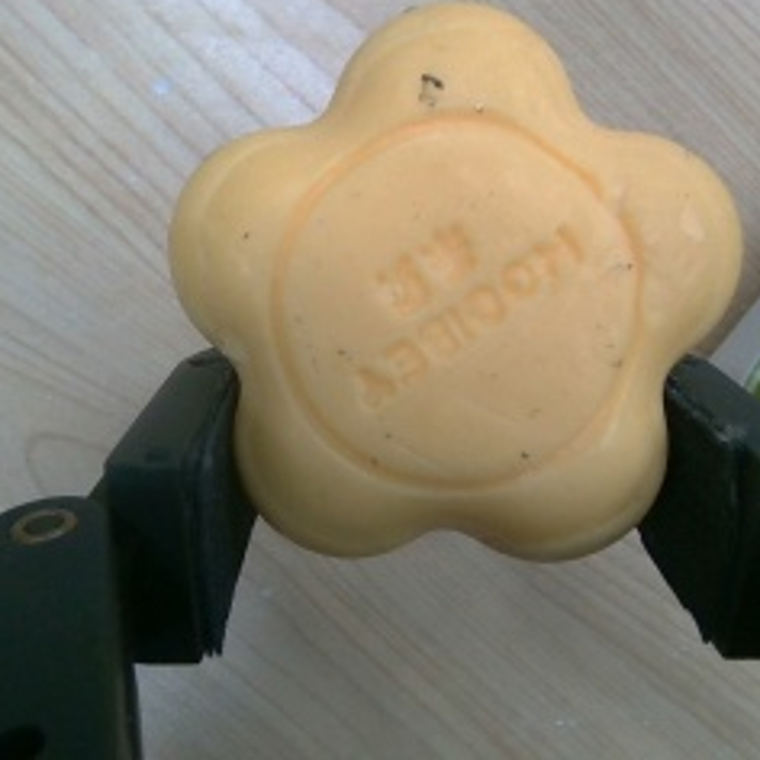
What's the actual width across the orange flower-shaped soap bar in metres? ~0.060 m.
